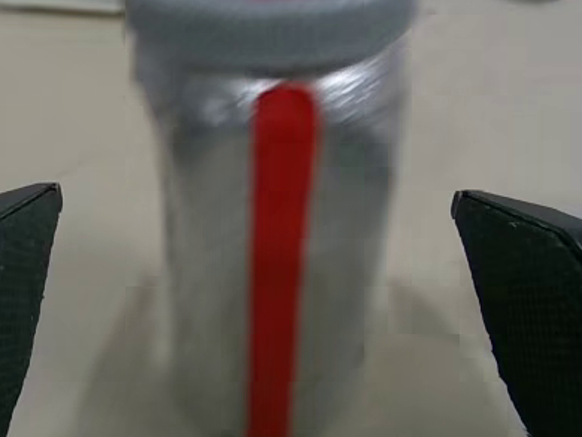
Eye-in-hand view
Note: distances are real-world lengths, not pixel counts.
A straight line from the point at (x=537, y=319) to the point at (x=332, y=58) would be 4.4 cm long.
Looking at the point at (x=236, y=32) and the point at (x=351, y=425), the one further back is the point at (x=351, y=425).
The z-distance from the camera to the point at (x=352, y=102) is 7.5 cm.
The camera is separated from the point at (x=537, y=319) by 8.2 cm.
The distance between the lens and the point at (x=534, y=425) is 8.2 cm.
